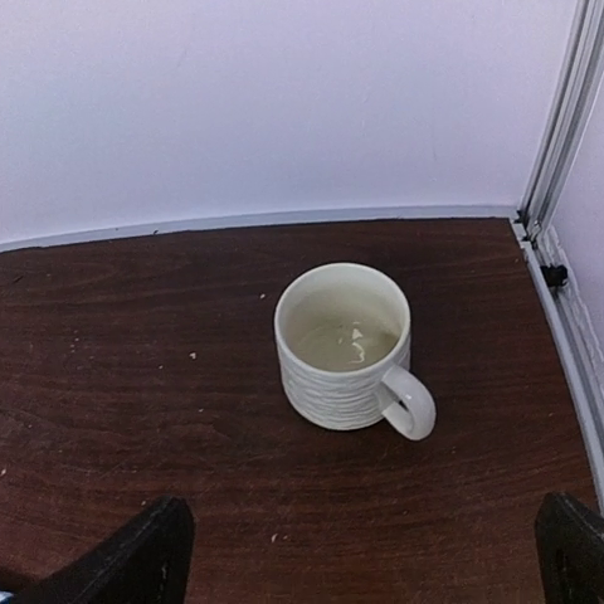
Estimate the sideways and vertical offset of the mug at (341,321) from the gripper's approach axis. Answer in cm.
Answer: left 1.5 cm and down 6.2 cm
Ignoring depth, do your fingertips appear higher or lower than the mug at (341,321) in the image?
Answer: lower
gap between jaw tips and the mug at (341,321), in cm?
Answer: 24.3 cm
